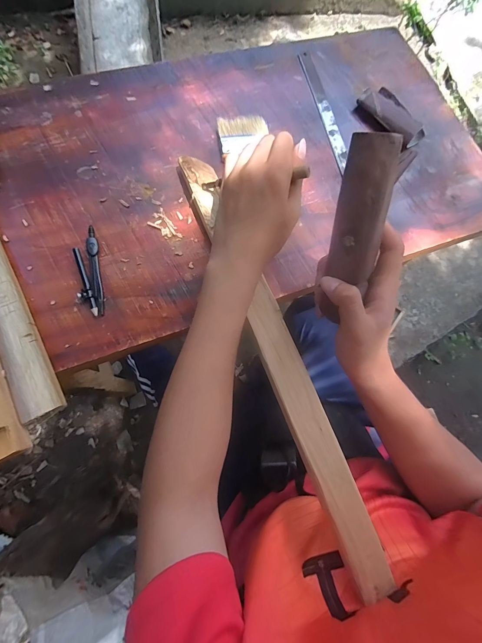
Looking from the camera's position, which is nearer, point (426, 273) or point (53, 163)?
point (53, 163)

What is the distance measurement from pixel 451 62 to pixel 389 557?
2.69 metres

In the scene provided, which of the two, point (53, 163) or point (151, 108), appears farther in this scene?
point (151, 108)

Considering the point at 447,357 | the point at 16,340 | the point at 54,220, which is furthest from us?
the point at 447,357

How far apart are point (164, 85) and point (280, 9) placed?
239.9 centimetres

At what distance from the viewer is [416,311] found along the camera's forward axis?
1.30 metres

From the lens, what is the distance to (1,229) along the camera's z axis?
0.35 meters

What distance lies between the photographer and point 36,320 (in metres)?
0.32

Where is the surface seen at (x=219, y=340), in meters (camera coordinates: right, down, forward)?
(-0.020, 0.019, 0.286)

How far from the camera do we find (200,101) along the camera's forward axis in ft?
1.41

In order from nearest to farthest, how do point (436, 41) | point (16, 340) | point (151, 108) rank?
1. point (16, 340)
2. point (151, 108)
3. point (436, 41)

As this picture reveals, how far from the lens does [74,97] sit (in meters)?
0.41

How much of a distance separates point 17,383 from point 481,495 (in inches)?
19.90

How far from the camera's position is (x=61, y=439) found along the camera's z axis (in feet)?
3.62

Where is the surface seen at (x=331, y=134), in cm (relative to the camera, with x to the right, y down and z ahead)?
(13.2, -27.3, 43.5)

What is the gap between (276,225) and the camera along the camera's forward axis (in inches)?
11.42

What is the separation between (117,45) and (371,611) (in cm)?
233.6

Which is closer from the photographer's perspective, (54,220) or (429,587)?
(429,587)

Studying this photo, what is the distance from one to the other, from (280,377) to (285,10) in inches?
109.17

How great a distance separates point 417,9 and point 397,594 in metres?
2.50

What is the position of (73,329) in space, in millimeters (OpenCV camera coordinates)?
(-182, 9, 324)

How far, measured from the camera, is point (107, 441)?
1116 millimetres

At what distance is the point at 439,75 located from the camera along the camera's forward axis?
74.40 inches
